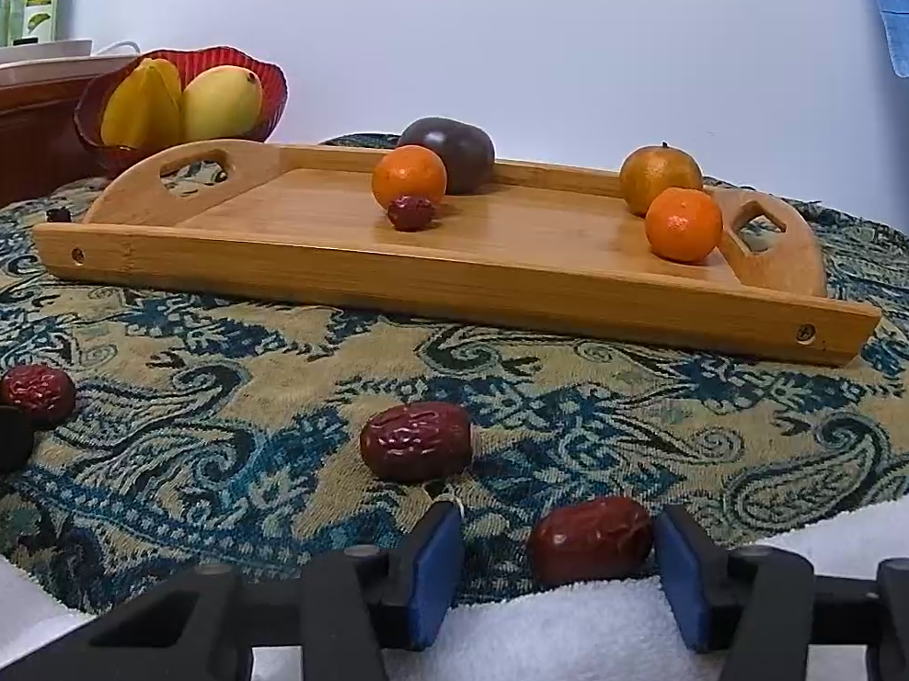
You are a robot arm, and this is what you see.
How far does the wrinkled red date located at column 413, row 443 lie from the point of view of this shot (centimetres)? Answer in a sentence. Judging by eye, the wrinkled red date located at column 413, row 443 is 18.1 cm from the camera.
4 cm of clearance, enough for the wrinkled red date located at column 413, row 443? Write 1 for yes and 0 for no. 1
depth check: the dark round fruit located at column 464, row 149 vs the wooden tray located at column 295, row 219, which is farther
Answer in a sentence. Of the pair the dark round fruit located at column 464, row 149 and the wooden tray located at column 295, row 219, the one farther out is the dark round fruit.
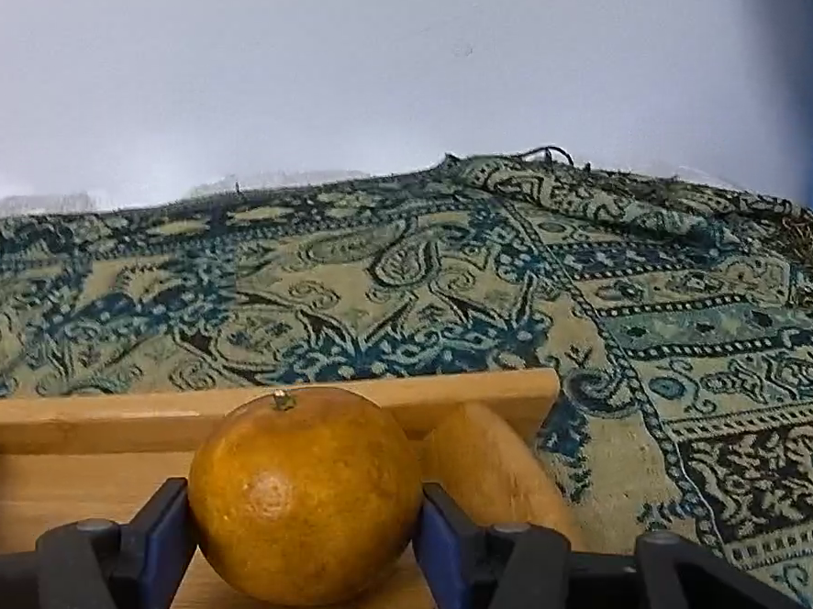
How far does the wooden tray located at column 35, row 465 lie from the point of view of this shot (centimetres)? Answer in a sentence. Judging by eye, the wooden tray located at column 35, row 465 is 21.8 cm from the camera.
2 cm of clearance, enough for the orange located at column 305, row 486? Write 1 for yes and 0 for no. 0
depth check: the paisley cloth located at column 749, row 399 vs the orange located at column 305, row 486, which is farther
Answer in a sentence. Of the pair the paisley cloth located at column 749, row 399 and the orange located at column 305, row 486, the one farther out is the paisley cloth.
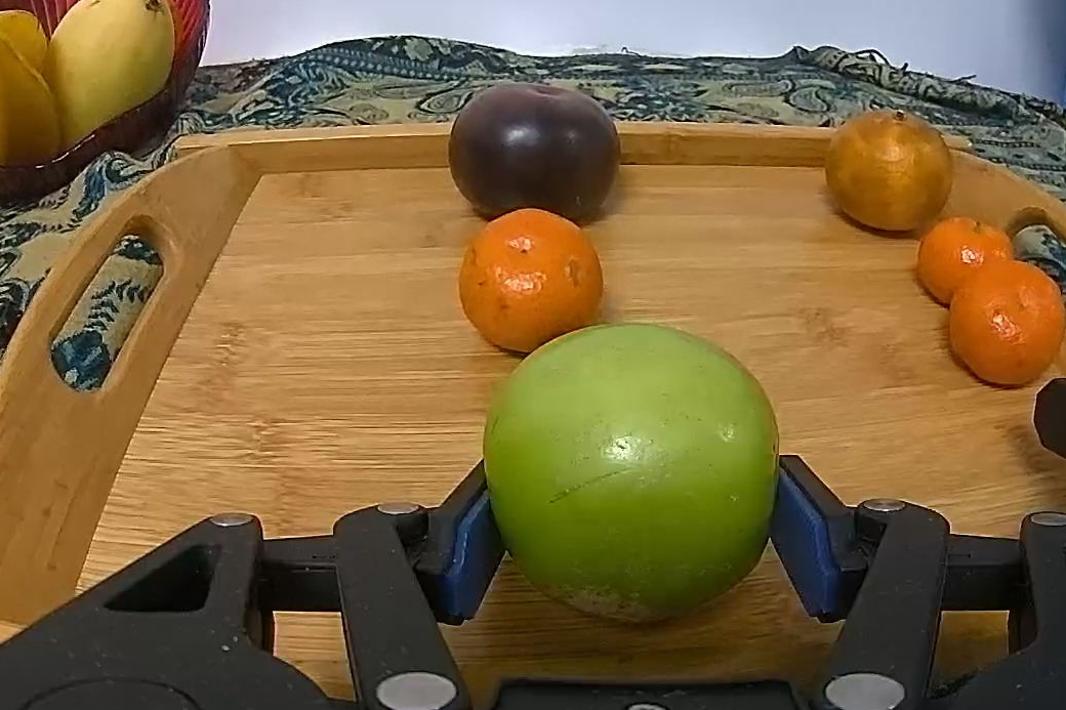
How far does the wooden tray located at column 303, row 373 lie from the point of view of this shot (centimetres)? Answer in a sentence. Judging by eye, the wooden tray located at column 303, row 373 is 21.2 cm from the camera.
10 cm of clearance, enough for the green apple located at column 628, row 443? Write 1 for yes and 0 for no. 1
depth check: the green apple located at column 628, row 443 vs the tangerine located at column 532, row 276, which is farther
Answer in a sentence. Of the pair the green apple located at column 628, row 443 and the tangerine located at column 532, row 276, the one farther out is the tangerine.
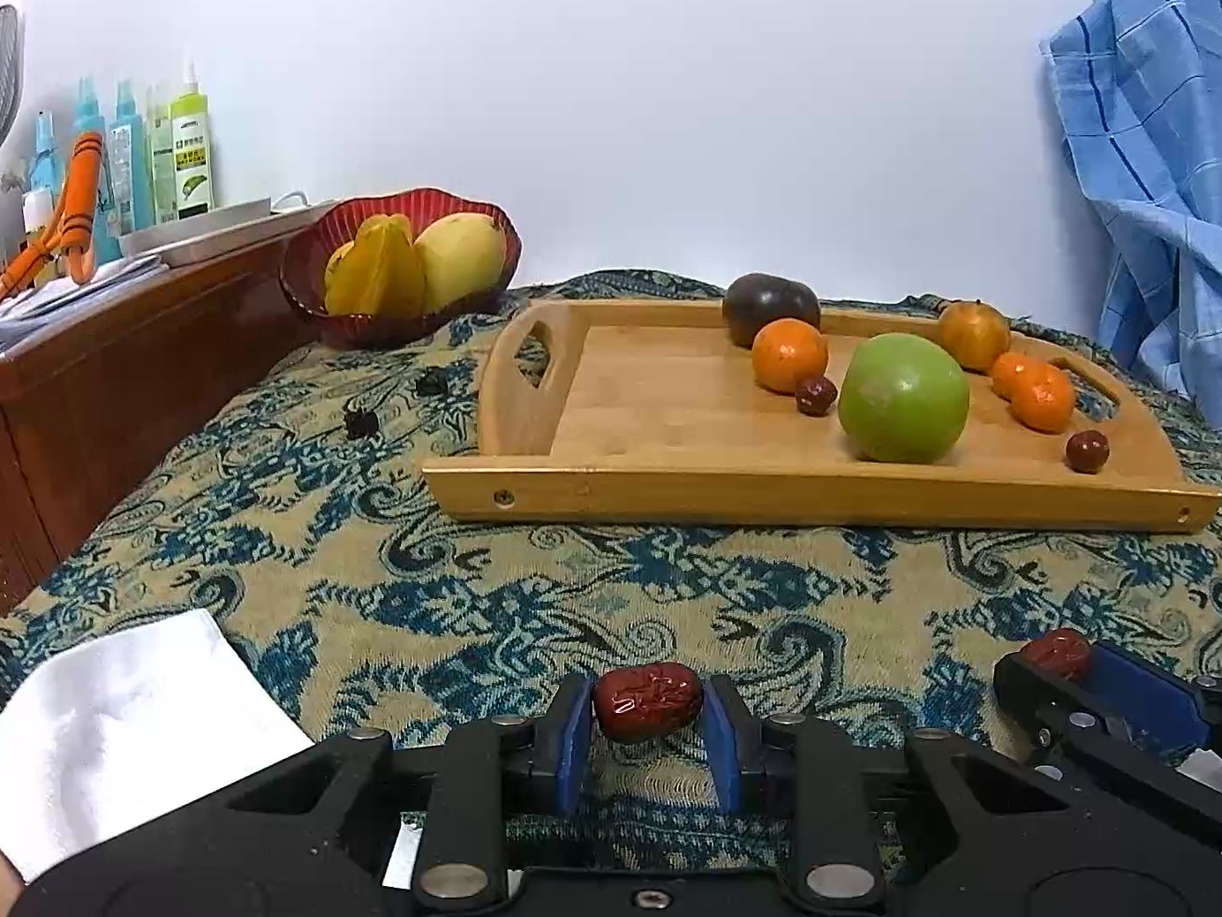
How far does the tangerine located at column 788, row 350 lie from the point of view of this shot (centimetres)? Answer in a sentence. Judging by eye, the tangerine located at column 788, row 350 is 33.3 cm from the camera.
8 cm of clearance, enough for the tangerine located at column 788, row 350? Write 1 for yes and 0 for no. 1
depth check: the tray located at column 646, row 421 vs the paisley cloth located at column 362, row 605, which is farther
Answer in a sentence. Of the pair the tray located at column 646, row 421 and the paisley cloth located at column 362, row 605, the one farther out is the tray.
